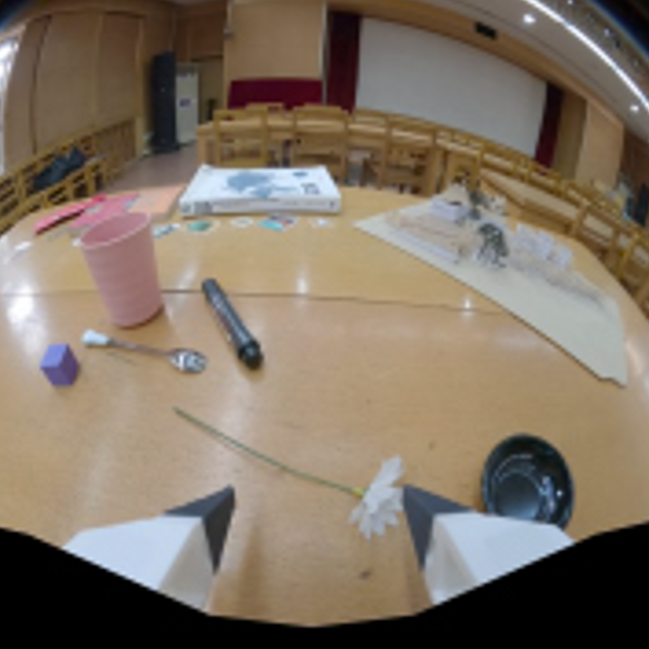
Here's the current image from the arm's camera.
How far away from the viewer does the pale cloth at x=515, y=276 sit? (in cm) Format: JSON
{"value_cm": 45.0}
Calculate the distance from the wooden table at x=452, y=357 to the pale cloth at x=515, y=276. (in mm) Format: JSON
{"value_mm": 258}
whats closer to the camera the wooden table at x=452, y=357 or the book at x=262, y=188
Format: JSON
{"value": "wooden table"}
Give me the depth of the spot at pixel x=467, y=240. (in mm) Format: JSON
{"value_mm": 486}
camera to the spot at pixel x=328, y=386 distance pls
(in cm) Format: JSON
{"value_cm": 26.4}
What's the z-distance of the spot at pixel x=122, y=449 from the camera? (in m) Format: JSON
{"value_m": 0.195}
